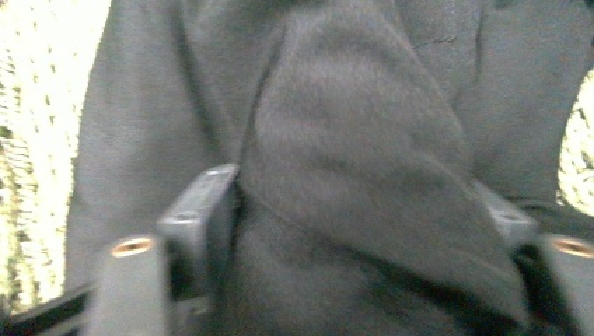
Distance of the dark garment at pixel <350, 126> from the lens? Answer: about 0.087 meters
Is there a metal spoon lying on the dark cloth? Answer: No, there is no spoon on the dark cloth.
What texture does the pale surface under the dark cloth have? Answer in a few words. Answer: Chunky, knitted or woven
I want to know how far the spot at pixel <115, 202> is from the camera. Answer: about 0.114 meters
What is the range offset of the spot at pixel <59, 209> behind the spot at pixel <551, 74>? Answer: about 0.043 meters
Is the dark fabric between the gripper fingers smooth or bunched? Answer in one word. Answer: Bunched
